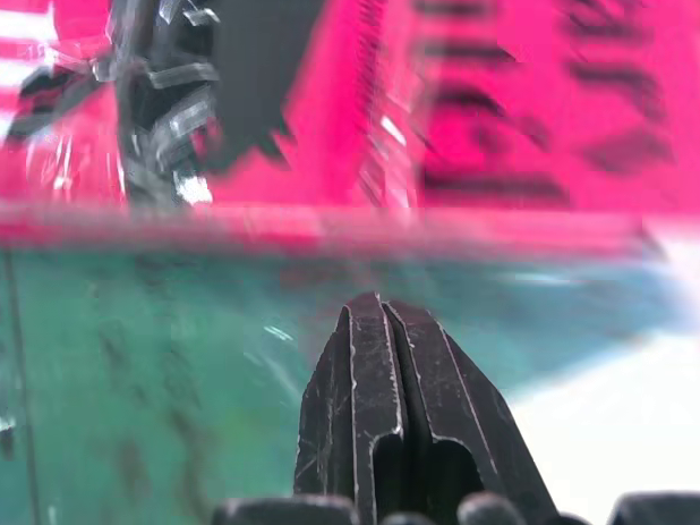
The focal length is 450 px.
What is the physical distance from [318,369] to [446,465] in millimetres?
27

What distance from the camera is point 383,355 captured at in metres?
0.071

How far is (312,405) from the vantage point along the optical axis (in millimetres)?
70

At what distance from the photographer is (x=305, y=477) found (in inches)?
2.43

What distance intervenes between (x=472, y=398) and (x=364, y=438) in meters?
0.019

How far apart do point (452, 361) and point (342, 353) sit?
0.018m

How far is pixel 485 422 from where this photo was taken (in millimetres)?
63

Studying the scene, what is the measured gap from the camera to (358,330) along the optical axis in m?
0.077

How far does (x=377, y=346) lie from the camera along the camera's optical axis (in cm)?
7.3

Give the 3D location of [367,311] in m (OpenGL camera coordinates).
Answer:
(0.003, -0.009, -0.083)

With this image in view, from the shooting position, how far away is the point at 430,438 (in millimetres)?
59

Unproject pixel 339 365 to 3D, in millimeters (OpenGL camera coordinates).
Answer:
(-2, -16, -71)

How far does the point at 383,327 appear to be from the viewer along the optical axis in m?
0.078

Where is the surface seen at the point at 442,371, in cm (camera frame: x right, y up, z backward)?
(1.4, -1.7, -6.9)

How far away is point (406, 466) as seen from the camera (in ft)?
0.201
